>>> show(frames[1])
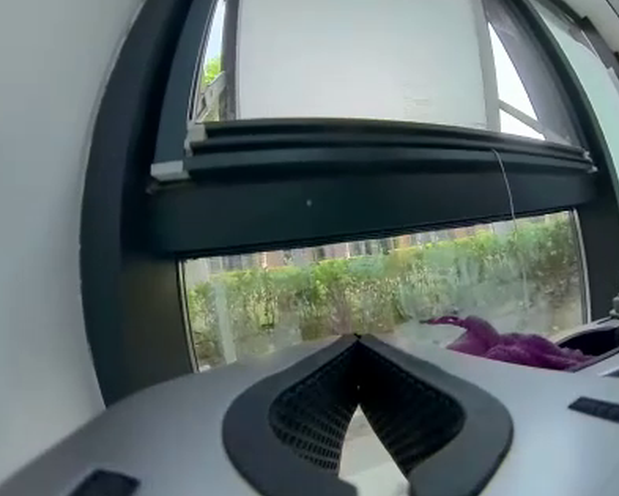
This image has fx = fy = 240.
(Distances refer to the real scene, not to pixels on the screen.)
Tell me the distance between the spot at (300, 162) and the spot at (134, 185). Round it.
15cm.
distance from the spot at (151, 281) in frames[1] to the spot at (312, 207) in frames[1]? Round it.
17cm.
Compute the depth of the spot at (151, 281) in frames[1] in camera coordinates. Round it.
21cm.
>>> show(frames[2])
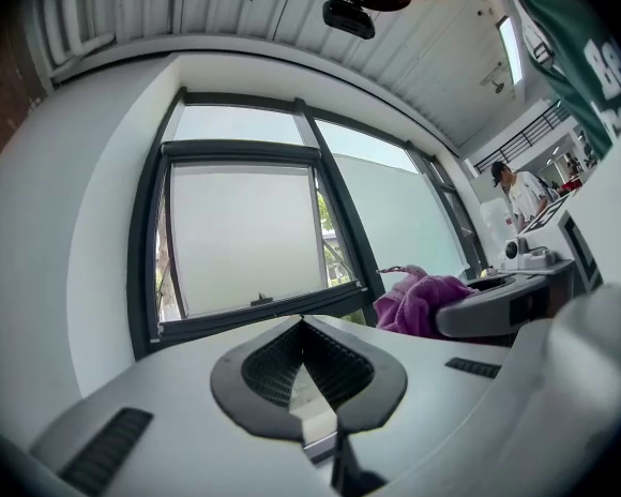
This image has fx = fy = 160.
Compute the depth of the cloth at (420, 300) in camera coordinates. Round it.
11cm.
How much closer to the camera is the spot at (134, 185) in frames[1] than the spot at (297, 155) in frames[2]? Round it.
61cm.
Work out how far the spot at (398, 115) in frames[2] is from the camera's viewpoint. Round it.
139cm.
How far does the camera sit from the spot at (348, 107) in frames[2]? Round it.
122cm.
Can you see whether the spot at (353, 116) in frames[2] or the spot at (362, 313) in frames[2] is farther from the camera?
The spot at (353, 116) in frames[2].
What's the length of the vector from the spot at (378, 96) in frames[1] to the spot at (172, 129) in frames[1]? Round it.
50cm.
